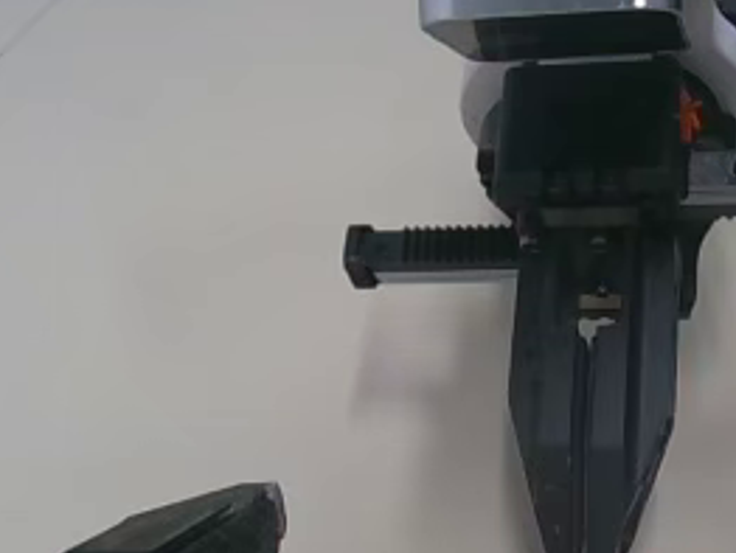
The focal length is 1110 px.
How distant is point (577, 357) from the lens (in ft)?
0.70

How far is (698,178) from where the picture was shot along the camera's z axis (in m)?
0.21

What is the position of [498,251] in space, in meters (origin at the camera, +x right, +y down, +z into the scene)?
(0.029, -0.005, 0.248)

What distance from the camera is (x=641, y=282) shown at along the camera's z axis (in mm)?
215

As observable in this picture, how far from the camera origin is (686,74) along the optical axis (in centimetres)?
21.4

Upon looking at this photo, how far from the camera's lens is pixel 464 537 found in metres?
0.24

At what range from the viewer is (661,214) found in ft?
0.70

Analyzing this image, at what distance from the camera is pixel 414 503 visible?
255 millimetres

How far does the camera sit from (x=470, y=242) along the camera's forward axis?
252mm

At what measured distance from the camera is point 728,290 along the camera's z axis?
293 millimetres
